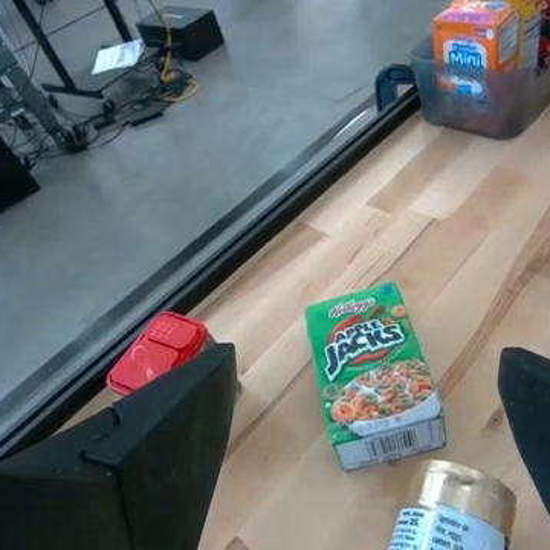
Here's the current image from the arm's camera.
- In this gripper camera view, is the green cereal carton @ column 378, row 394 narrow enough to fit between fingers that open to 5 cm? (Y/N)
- N
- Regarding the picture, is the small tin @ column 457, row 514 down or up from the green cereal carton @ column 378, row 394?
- down
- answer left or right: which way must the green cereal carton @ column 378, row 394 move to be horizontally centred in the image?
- left
